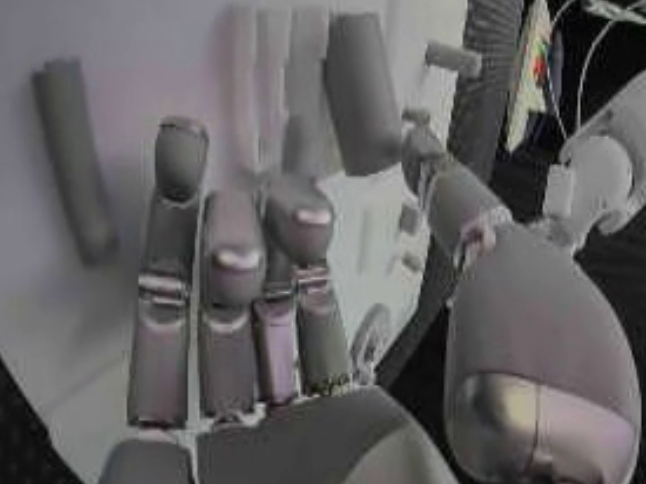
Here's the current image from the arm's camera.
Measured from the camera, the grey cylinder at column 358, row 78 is 13.9 cm away.
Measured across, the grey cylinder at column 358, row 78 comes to 3.2 cm.
